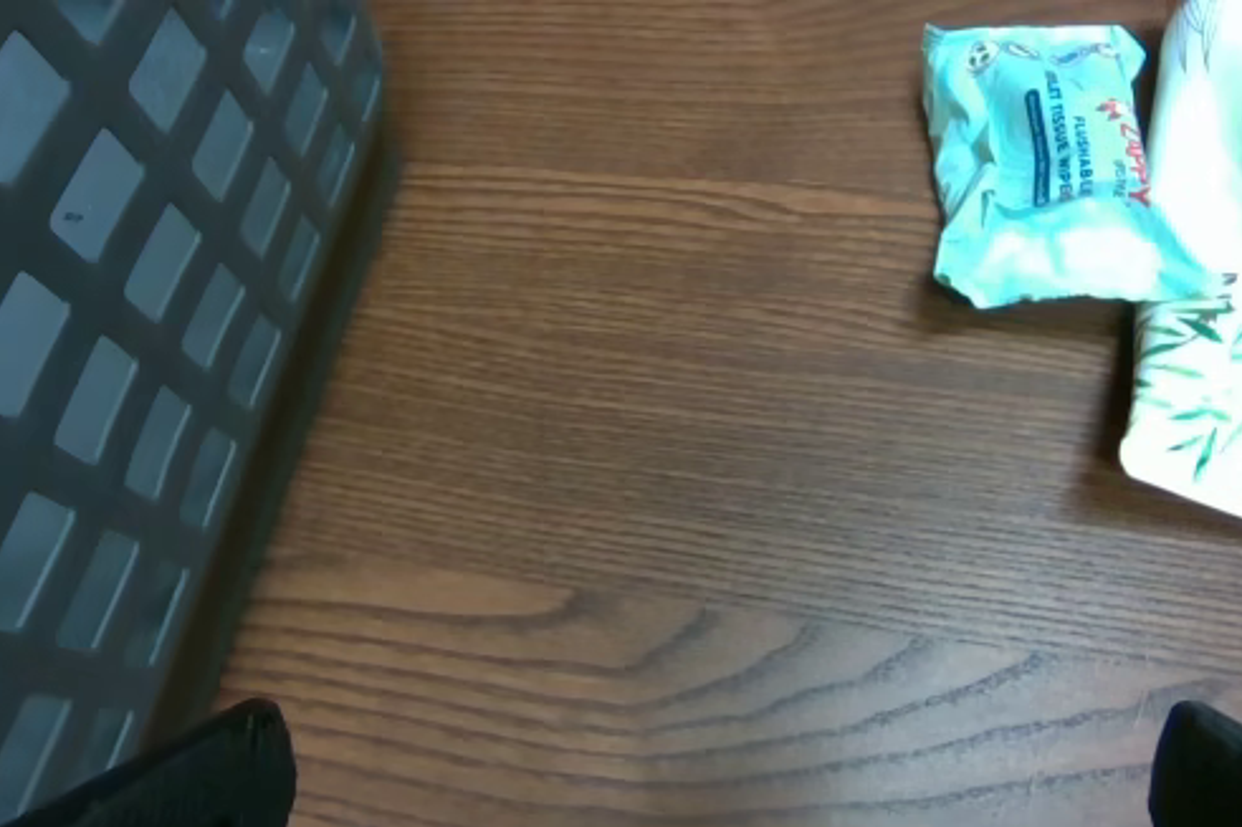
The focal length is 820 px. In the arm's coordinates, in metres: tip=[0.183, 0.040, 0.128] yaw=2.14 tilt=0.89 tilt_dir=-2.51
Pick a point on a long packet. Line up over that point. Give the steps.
Long packet: pixel (1238, 441)
Where the gripper would land: (744, 797)
Error right in the picture: about 0.137 m
Error up in the picture: about 0.090 m
Picture right, in the arm's axes = (cos(yaw), sin(yaw)) = (cos(2.14), sin(2.14)) = (-0.539, 0.842)
Picture up, in the arm's axes = (-sin(yaw), cos(yaw)) = (-0.842, -0.539)
Move = error right * picture right + error up * picture up = 0.137 * (-0.539, 0.842) + 0.090 * (-0.842, -0.539) = (-0.150, 0.067) m
Target = tip + move = (0.183, 0.040) + (-0.150, 0.067) = (0.033, 0.107) m
Distance to move = sqrt((-0.150)^2 + 0.067^2) = 0.164 m
Lined up already (within 0.02 m)? 0.164 >= 0.02, so no
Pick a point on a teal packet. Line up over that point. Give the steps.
Teal packet: pixel (1056, 231)
Where the gripper would land: (744, 797)
Error right in the picture: about 0.096 m
Error up in the picture: about 0.158 m
Picture right, in the arm's axes = (cos(yaw), sin(yaw)) = (cos(2.14), sin(2.14)) = (-0.539, 0.842)
Picture up, in the arm's axes = (-sin(yaw), cos(yaw)) = (-0.842, -0.539)
Move = error right * picture right + error up * picture up = 0.096 * (-0.539, 0.842) + 0.158 * (-0.842, -0.539) = (-0.185, -0.004) m
Target = tip + move = (0.183, 0.040) + (-0.185, -0.004) = (-0.002, 0.036) m
Distance to move = sqrt((-0.185)^2 + (-0.004)^2) = 0.185 m
Lined up already (within 0.02 m)? 0.185 >= 0.02, so no
